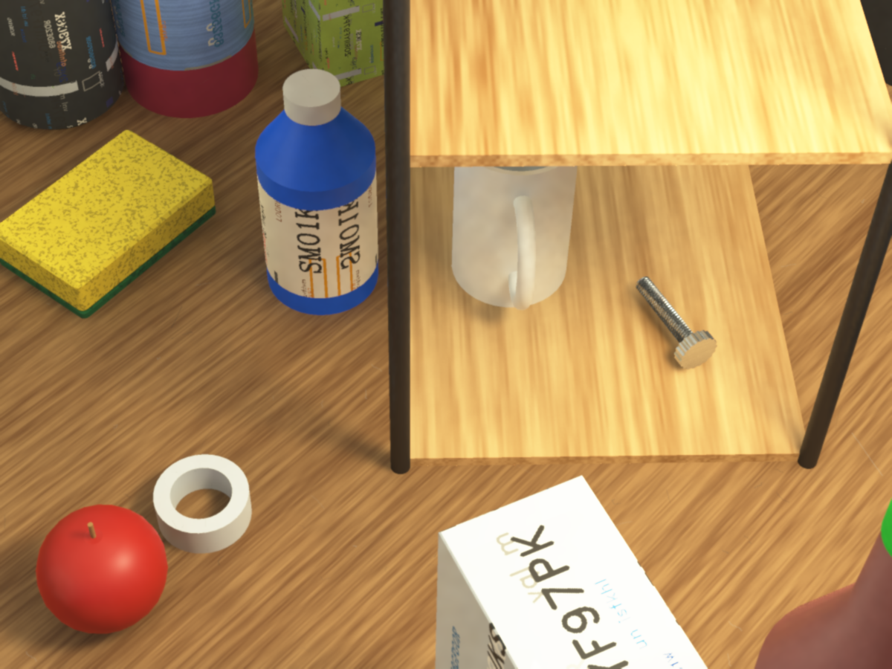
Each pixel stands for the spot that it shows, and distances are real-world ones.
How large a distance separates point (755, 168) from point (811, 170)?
0.035 metres

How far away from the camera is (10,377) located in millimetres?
902

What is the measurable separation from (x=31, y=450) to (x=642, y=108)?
0.383 m

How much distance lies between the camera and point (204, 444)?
2.870ft

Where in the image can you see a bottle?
(318, 199)

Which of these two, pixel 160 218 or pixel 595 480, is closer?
pixel 595 480

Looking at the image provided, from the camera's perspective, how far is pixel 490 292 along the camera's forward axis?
92.6 cm

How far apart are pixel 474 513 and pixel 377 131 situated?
11.75 inches

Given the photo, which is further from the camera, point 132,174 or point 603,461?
point 132,174

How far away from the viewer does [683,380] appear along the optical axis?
90.0cm

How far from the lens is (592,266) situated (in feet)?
3.132

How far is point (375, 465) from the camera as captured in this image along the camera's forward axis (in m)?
0.868

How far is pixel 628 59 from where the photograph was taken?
0.736 m

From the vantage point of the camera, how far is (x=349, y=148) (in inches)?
33.94

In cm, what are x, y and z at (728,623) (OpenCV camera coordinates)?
(14.2, 14.5, 80.9)

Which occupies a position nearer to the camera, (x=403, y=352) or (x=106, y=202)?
(x=403, y=352)

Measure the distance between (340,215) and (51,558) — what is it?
241mm

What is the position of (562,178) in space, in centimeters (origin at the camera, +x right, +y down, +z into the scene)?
(6.2, -8.4, 86.7)
